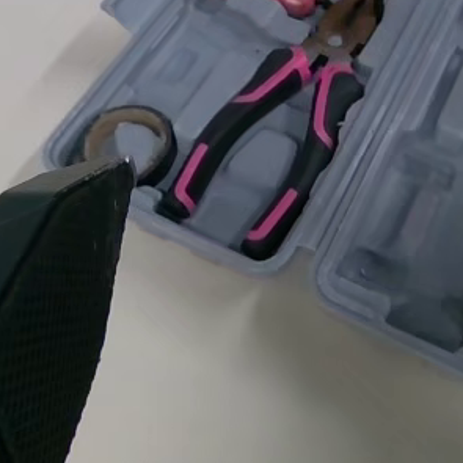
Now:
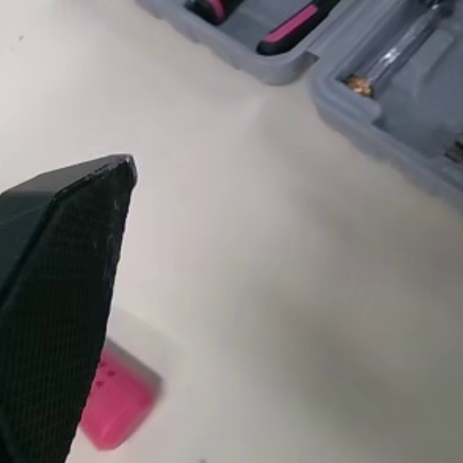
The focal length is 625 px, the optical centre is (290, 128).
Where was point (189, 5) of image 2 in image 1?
[158, 208]
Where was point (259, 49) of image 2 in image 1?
[245, 249]
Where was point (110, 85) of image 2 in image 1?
hidden
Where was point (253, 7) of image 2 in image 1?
[224, 193]
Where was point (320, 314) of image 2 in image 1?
out of view
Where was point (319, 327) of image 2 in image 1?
out of view
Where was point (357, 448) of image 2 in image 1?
out of view
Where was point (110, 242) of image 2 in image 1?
on the gripper
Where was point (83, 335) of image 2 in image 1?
on the gripper
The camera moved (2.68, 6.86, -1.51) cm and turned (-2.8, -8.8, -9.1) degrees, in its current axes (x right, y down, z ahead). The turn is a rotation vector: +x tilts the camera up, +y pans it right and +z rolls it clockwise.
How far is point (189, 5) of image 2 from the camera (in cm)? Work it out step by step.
In image 1: (158, 208)
Lens distortion: small
Without the rotation = (158, 208) rotated by (2.8, 8.8, 9.1) degrees = (248, 162)
Parallax in y = 162 - 5 = 157 px
Pixels from centre = 162 - 128 = 34 px
Depth = (focal length * move down - pixels from centre * move ahead) / parallax = (625 * 6.86 - 34 * (-1.51)) / 157 = (4287.5 - (-51.34)) / 157 = 4338.84 / 157 = 27.6 cm
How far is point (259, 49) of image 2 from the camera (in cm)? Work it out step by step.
In image 1: (245, 249)
Lens distortion: small
Without the rotation = (245, 249) rotated by (2.8, 8.8, 9.1) degrees = (325, 217)
Parallax in y = 217 - 49 = 168 px
Pixels from centre = 217 - 128 = 89 px
Depth = (focal length * move down - pixels from centre * move ahead) / parallax = (625 * 6.86 - 89 * (-1.51)) / 168 = (4287.5 - (-134.39)) / 168 = 4421.89 / 168 = 26.3 cm
